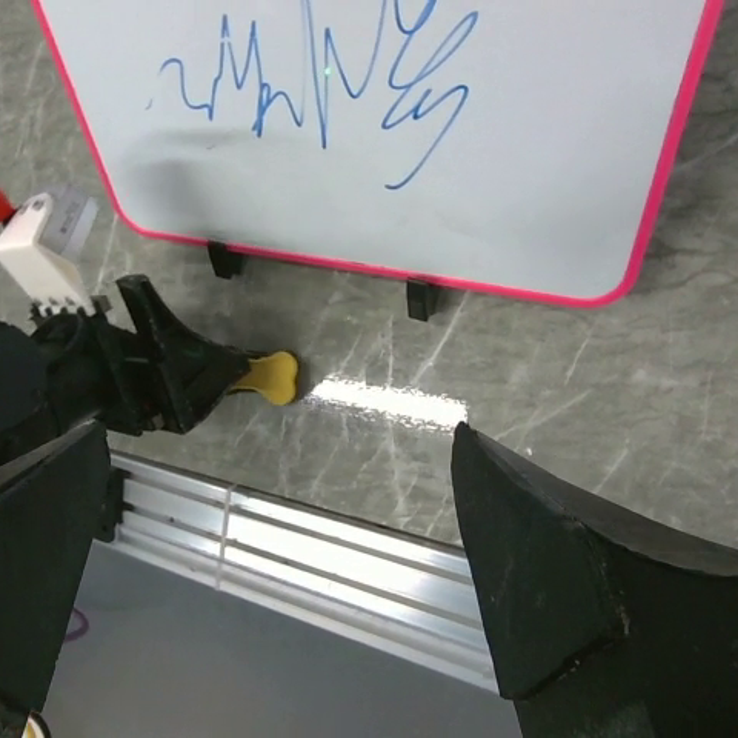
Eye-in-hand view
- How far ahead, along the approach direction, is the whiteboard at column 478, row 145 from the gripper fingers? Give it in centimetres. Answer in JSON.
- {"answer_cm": 19.3}
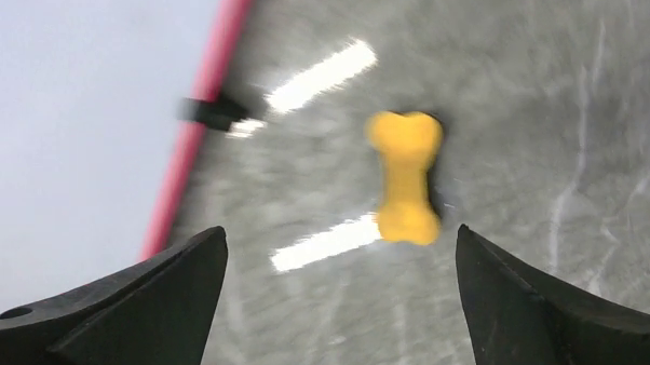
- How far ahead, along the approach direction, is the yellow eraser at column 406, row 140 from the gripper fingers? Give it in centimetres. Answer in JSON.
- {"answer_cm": 7.8}
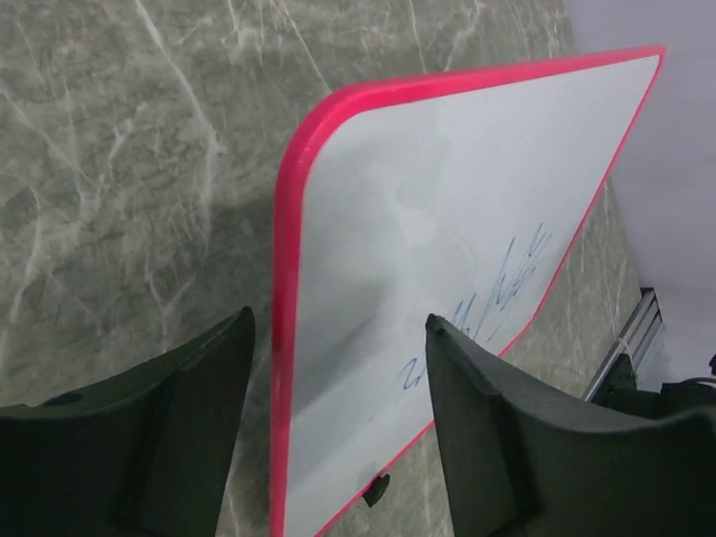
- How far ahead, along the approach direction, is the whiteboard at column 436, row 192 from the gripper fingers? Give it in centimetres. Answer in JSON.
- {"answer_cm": 4.6}
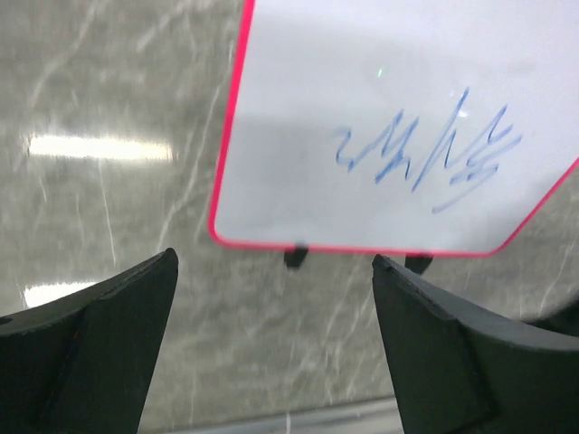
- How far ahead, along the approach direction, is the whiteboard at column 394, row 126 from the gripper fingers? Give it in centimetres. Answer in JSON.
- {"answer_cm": 15.3}
